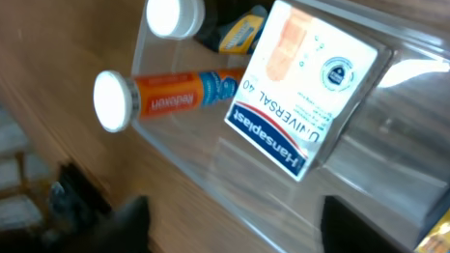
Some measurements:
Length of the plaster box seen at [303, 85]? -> 104 mm
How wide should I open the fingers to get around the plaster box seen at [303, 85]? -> 74 mm
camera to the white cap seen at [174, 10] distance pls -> 174 mm
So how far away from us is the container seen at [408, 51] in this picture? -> 209 mm
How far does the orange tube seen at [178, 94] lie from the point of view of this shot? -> 207 mm
